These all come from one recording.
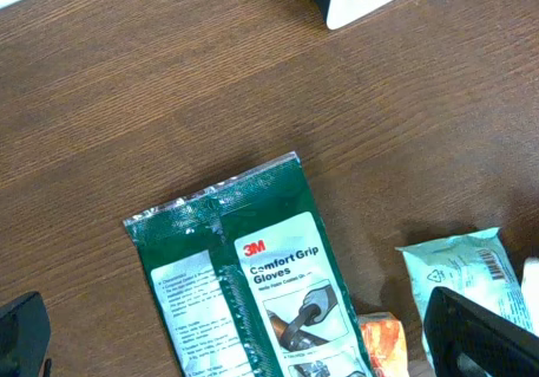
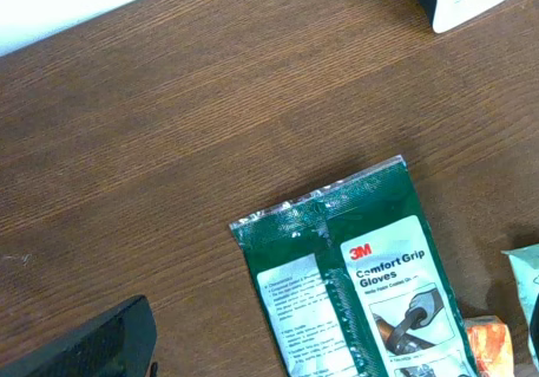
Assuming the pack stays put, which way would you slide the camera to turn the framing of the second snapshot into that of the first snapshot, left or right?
Right.
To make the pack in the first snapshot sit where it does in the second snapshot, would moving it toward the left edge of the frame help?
No.
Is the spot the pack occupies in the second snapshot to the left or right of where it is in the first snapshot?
Right.
